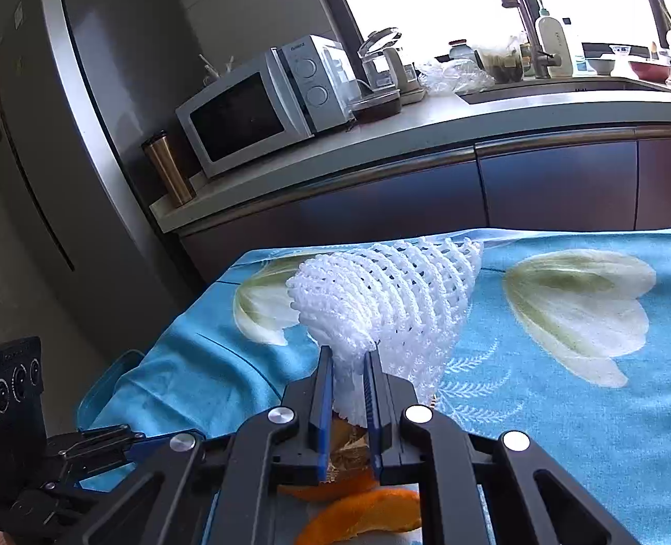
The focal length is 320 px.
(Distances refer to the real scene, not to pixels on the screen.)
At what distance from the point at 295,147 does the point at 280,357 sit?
0.59 metres

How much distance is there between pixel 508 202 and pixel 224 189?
574mm

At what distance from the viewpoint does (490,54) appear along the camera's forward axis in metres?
0.69

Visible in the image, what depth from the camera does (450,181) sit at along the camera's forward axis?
0.51 metres

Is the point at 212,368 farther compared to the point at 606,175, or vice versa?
the point at 606,175

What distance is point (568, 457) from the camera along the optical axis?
0.12 m

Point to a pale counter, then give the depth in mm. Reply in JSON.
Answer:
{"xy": [525, 113], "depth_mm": 404}

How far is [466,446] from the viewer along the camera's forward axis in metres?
0.06

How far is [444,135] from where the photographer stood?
0.47 meters

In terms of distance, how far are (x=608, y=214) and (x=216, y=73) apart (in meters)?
1.15

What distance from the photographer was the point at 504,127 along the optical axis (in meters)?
0.43

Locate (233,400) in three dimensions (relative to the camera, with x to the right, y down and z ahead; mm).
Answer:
(-88, 110, 249)

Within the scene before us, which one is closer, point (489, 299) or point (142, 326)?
point (489, 299)

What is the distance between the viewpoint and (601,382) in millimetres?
136

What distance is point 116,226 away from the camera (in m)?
0.67

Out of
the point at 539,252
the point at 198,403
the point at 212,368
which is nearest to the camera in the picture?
the point at 539,252

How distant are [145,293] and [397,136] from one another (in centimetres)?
77.4

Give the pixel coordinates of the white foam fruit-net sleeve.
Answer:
[385,302]

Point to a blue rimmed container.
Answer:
(108,385)

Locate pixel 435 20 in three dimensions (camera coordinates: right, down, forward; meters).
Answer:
(0.342, -0.889, 0.814)
